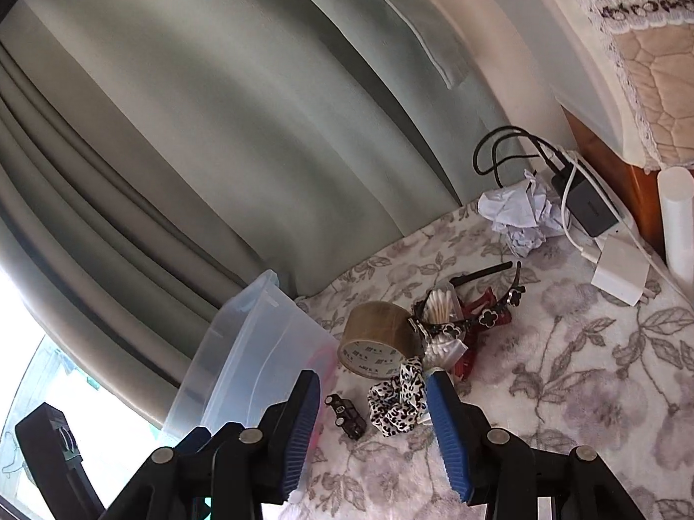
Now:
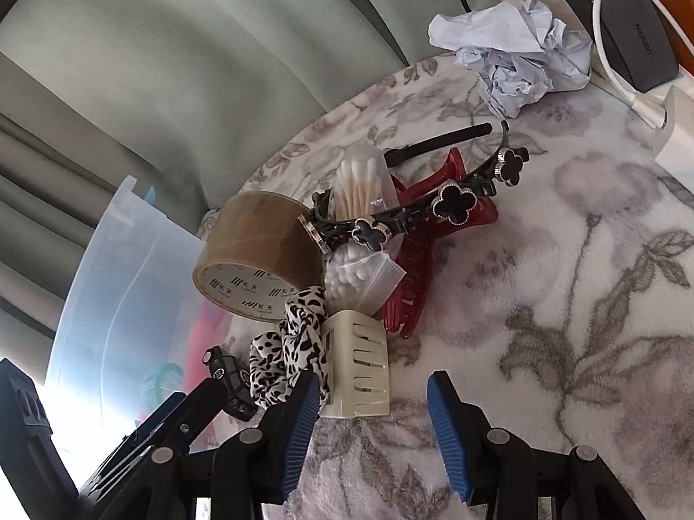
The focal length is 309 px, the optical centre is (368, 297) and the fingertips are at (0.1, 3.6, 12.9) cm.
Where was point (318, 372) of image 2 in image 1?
[422, 403]
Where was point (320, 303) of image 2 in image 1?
[420, 364]
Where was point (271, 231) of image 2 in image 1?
[389, 325]
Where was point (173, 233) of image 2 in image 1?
[299, 316]
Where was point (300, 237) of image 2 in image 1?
[405, 328]
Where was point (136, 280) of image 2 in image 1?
[276, 347]
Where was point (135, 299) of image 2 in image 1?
[275, 361]
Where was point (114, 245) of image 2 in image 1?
[264, 320]
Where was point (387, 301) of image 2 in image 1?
[456, 363]
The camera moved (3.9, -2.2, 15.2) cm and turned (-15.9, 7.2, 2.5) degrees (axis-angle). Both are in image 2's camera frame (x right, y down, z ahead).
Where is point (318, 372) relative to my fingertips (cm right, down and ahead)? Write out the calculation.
Same point in image 1: (422, 403)
Lens distortion: too large to triangulate
Depth by eye ≈ 12.8 cm
Right of the camera = (x - centre x) · depth / focal length = (318 - 368) · 12.8 / 309 = -2.1 cm
Down from the camera = (y - centre y) · depth / focal length = (372 - 297) · 12.8 / 309 = 3.1 cm
Offset = (right, down, depth) - fingertips = (-2.1, 3.1, 12.8) - (0.1, 3.6, 12.9) = (-2.2, -0.5, -0.1) cm
Between the fingers? maybe
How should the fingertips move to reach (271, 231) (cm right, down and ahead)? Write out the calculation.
Same point in image 1: (389, 325)
Lens distortion: too large to triangulate
Depth by eye ≈ 16.9 cm
Right of the camera ≈ -5.6 cm
Down from the camera ≈ -3.8 cm
Offset = (right, down, depth) - fingertips = (-5.6, -3.8, 16.9) - (0.1, 3.6, 12.9) = (-5.7, -7.4, 4.0) cm
Between the fingers? no
